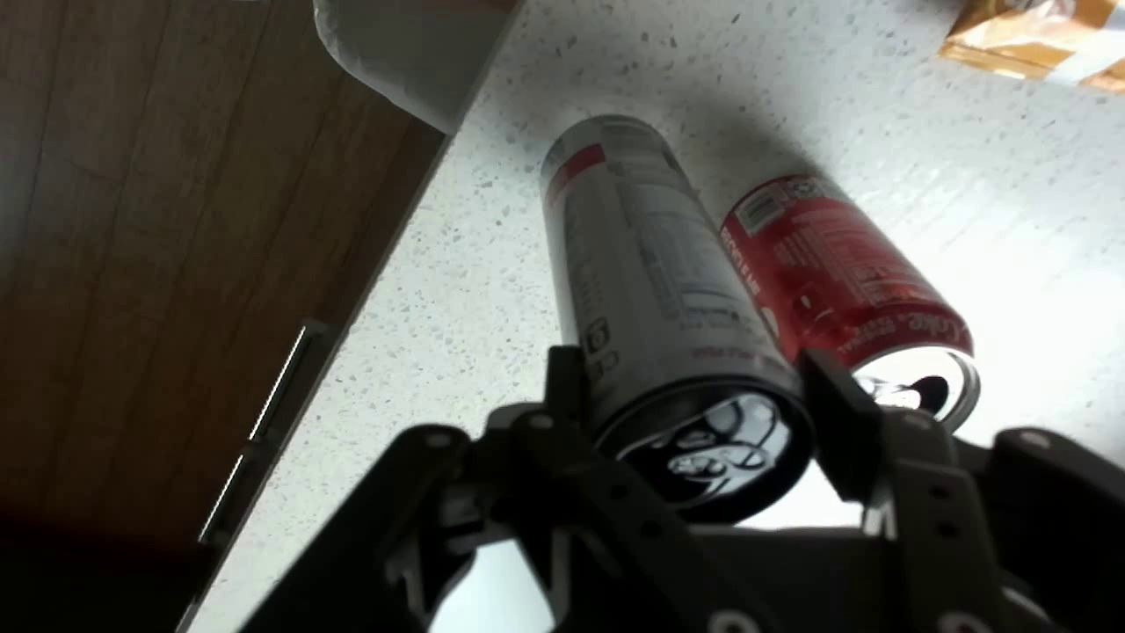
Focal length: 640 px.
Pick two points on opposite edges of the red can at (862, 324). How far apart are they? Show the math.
Real span ≈ 12.5 cm
Endpoints: (743, 198), (958, 426)
Apparent span = √((958 − 743)² + (426 − 198)²) = 313 px
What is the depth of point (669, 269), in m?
0.16
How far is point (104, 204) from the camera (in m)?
1.23
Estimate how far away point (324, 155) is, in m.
1.19
